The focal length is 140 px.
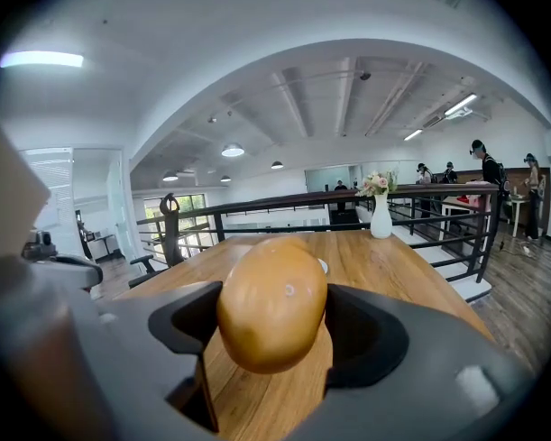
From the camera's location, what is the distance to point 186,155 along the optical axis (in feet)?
15.75

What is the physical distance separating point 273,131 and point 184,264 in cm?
566.7

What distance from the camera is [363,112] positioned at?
10.548 ft

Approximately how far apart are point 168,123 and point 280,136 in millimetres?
4961

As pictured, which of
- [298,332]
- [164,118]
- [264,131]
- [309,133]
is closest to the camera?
[298,332]

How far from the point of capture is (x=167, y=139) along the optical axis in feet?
10.96

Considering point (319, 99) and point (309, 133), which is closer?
point (319, 99)

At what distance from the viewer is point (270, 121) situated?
4.08m

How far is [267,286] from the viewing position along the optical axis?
6.9cm

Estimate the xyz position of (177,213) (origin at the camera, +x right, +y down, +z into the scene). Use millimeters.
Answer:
(-758, -54, 910)

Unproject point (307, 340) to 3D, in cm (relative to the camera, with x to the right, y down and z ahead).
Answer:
(1.9, 7.1, 6.4)

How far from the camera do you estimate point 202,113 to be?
2.80 m

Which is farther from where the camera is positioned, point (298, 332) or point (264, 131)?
point (264, 131)

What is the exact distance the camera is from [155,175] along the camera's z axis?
13.394ft

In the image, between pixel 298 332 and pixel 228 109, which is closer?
pixel 298 332

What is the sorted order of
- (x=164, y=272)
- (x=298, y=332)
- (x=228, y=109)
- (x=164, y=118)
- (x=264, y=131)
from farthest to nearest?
1. (x=264, y=131)
2. (x=228, y=109)
3. (x=164, y=118)
4. (x=164, y=272)
5. (x=298, y=332)

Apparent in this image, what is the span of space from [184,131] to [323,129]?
16.914 ft

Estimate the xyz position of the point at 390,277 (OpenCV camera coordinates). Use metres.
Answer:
(0.322, 0.160, 0.301)

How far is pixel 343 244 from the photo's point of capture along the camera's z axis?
1.868 ft

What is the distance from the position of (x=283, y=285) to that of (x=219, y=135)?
5541 mm

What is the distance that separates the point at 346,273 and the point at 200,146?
6.03 metres

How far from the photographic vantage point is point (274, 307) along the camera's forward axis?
6.4cm

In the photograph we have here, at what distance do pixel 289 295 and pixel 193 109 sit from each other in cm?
193.4
